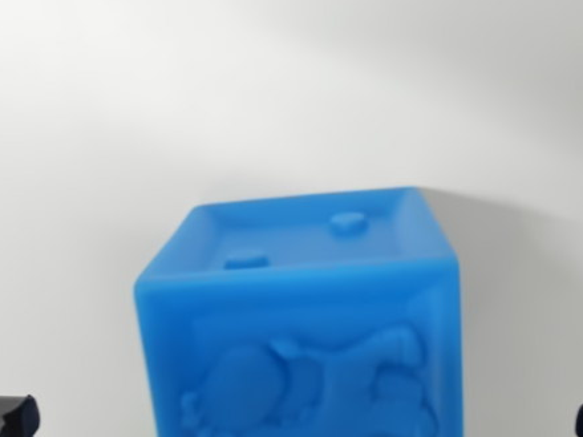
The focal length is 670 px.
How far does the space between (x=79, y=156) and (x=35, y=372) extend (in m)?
0.057

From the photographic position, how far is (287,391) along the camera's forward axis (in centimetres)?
11.9

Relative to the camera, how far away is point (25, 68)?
15.5 centimetres

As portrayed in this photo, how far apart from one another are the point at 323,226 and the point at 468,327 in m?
0.049

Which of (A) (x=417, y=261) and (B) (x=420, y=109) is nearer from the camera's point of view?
(A) (x=417, y=261)

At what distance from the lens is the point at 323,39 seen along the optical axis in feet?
0.493

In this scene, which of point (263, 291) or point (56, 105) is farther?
point (56, 105)

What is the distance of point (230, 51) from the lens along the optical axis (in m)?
0.152

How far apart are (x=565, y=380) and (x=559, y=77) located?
0.245 ft

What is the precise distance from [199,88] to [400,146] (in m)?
0.047

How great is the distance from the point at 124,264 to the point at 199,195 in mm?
26

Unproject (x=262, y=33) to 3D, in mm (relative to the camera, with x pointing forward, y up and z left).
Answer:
(151, 41, 6)

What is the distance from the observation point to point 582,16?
147mm

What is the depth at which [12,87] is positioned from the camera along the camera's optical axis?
156 mm

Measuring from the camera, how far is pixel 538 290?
0.529 feet

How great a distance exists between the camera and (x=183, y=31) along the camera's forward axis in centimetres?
15.1

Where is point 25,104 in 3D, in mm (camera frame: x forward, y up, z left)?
(156, 26, 60)

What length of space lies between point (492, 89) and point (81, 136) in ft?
0.308

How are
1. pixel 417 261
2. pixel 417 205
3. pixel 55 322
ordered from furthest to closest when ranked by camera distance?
pixel 55 322 > pixel 417 205 > pixel 417 261

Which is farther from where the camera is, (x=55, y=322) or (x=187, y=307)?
(x=55, y=322)

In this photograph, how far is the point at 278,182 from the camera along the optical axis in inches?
6.22

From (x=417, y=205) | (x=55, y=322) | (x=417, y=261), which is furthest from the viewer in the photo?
(x=55, y=322)

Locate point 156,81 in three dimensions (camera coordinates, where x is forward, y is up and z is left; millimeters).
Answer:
(154, 31, 30)
